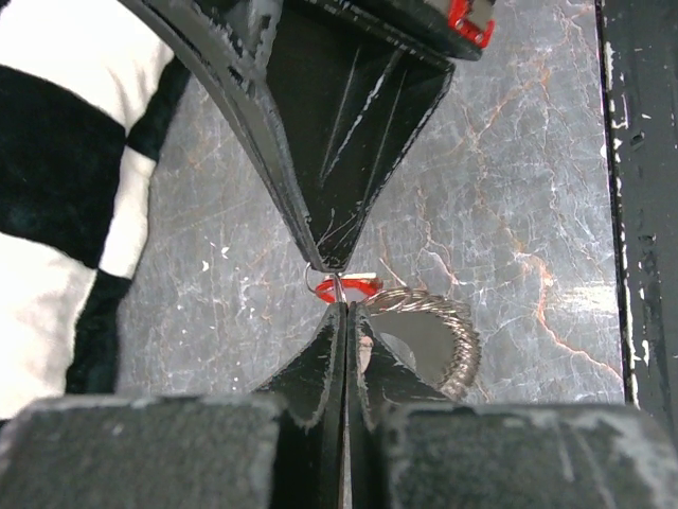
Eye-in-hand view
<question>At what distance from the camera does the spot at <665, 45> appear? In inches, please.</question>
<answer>Its depth is about 13.4 inches.</answer>
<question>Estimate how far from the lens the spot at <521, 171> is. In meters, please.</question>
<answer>I'd estimate 0.354 meters.</answer>
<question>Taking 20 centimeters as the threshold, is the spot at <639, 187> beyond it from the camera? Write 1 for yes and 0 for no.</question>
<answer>1</answer>
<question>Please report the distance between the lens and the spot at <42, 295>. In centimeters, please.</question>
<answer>39.3 centimeters, roughly.</answer>
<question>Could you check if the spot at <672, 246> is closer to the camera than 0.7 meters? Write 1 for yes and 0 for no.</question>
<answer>1</answer>
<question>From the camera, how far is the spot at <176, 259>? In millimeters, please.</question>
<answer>Roughly 467 millimeters.</answer>
